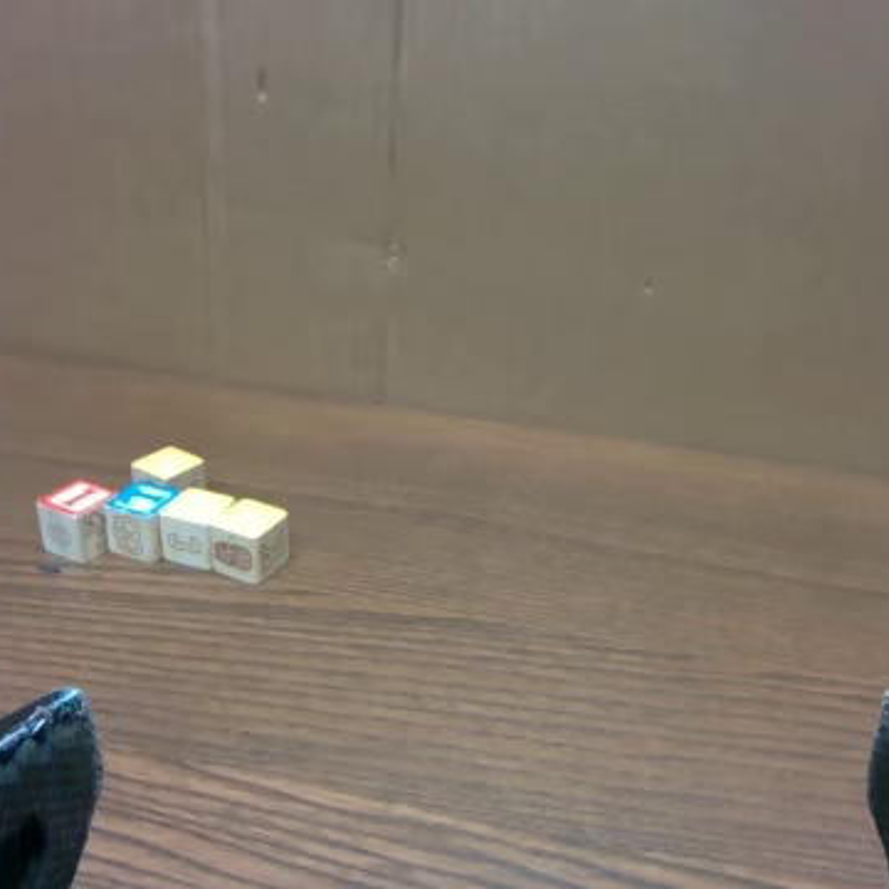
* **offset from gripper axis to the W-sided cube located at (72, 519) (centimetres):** 21 to the left and 14 down
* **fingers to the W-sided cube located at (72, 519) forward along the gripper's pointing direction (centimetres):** 29
